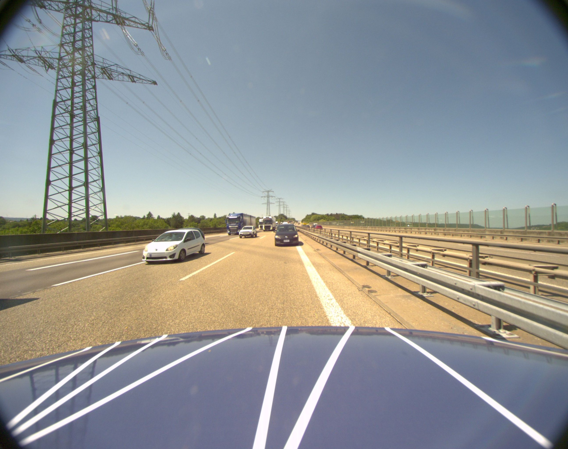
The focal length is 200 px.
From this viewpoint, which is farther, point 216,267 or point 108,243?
point 108,243

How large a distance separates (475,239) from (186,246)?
30.5 metres

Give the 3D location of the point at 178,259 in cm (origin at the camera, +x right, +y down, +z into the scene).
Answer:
(-480, 145, 901)

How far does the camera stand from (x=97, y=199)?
140ft

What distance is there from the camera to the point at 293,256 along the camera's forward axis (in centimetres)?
1059

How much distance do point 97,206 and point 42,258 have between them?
37.0m

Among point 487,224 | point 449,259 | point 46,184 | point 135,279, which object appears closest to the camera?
point 449,259

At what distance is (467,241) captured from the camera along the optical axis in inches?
824

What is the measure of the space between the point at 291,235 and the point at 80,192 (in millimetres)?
52042

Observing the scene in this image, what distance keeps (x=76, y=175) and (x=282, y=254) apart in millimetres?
48169

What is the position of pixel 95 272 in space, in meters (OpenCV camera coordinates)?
(-7.59, 1.84, 7.99)

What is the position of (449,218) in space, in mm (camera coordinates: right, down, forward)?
(24683, -1292, 29890)

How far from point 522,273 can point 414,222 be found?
38.9 m

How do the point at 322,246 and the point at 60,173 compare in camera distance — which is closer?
the point at 322,246

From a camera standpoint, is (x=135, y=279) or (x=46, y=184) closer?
(x=135, y=279)

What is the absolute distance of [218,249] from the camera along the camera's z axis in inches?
585

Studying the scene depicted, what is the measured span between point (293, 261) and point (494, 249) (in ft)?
51.4

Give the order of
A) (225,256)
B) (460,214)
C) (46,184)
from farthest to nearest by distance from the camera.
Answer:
(46,184)
(460,214)
(225,256)

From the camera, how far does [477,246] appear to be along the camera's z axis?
16064mm

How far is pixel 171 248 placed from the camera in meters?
8.82

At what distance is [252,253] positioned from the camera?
12.2 meters

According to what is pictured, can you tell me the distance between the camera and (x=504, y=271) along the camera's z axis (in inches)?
168

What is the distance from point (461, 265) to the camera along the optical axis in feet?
19.0
